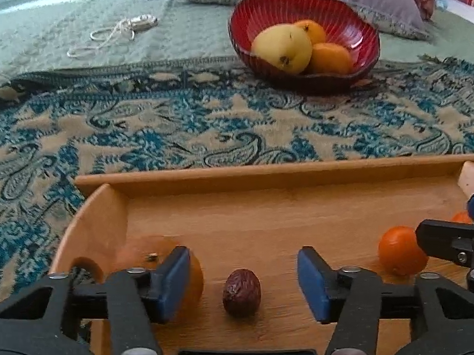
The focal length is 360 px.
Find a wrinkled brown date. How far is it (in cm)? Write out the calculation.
Pixel: (241, 292)
Opposite edges: (222, 293), (261, 293)
Apparent size = 261 - 222 = 39 px
Real size ~ 2.2 cm
Distance = focal length * real size / apparent size = 360 * 2.2 / 39 = 20.3 cm
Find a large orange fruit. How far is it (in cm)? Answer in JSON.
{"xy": [148, 256], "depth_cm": 17.4}
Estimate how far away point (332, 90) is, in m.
0.449
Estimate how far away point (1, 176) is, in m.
0.291
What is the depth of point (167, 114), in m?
0.385
